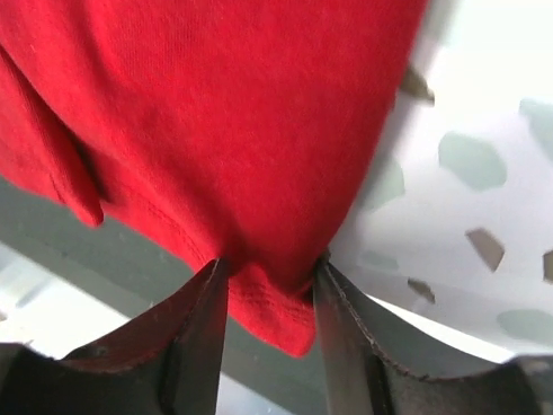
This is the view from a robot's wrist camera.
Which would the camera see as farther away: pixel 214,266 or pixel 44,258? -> pixel 44,258
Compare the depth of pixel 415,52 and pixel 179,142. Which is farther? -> pixel 179,142
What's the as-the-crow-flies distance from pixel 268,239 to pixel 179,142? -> approx. 3.7 cm
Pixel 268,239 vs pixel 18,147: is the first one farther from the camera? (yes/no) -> no
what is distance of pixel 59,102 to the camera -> approx. 13.3 cm
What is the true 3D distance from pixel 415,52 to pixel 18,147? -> approx. 15.5 cm
